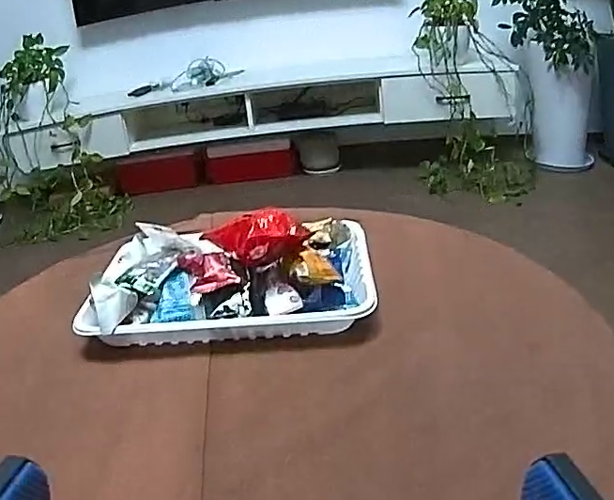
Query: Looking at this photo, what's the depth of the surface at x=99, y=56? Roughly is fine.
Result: It's 2.1 m away.
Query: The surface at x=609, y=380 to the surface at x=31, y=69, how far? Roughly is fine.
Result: Roughly 2.2 m.
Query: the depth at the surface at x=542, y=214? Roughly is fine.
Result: Maybe 1.7 m.
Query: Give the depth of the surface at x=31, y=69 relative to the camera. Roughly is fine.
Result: The depth is 1.9 m.
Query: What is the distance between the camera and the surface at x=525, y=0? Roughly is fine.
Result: The surface at x=525, y=0 sits about 1.9 m away.
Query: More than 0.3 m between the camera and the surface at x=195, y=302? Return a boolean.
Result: True
